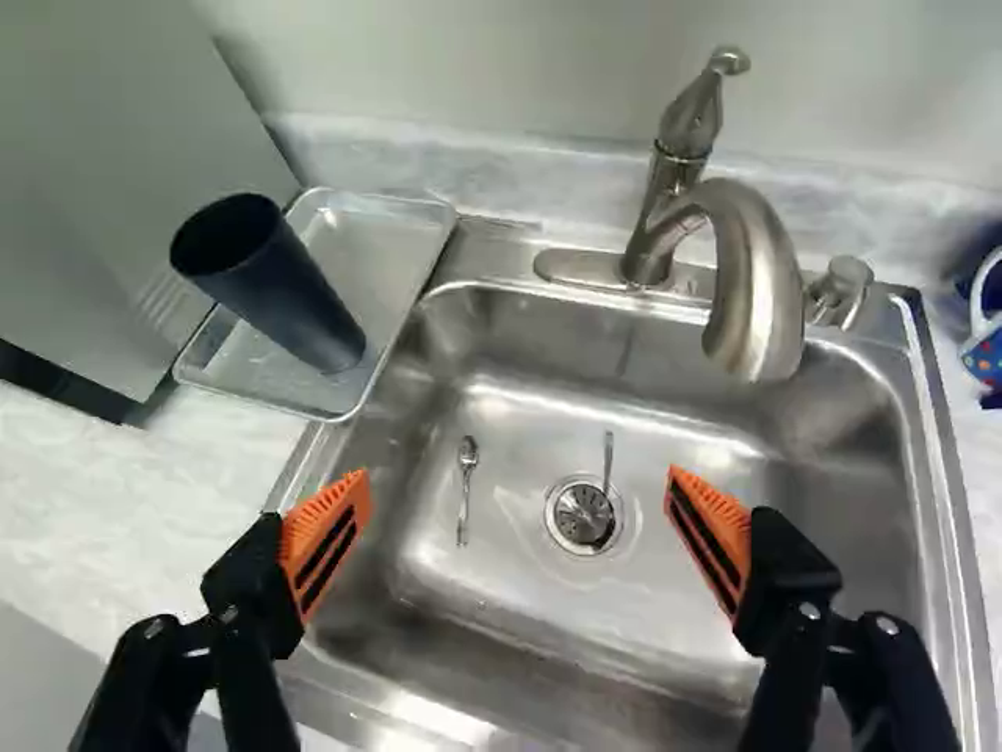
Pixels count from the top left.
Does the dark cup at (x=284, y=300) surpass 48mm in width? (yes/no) Yes
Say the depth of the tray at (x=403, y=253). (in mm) Roughly 489mm.
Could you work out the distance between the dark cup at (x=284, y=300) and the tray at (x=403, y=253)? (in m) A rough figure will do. I'd say 0.22m.
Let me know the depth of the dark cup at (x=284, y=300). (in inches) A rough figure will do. Estimated at 12in.
